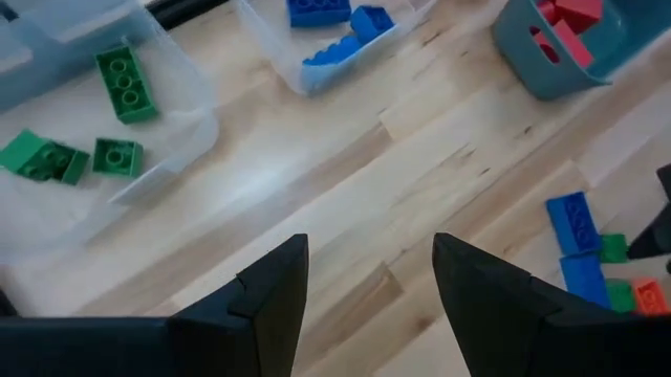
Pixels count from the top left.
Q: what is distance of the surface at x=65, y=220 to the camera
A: Its depth is about 30.3 centimeters.
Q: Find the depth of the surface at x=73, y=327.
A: It's roughly 3.5 centimeters from the lens.
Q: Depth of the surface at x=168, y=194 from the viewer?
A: The surface at x=168, y=194 sits about 32.3 centimeters away.
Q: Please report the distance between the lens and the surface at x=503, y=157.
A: Estimated at 38.9 centimeters.
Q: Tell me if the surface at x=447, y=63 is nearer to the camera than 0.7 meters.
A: Yes
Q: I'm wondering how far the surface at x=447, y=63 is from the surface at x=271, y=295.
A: Around 39.3 centimeters, point to point.
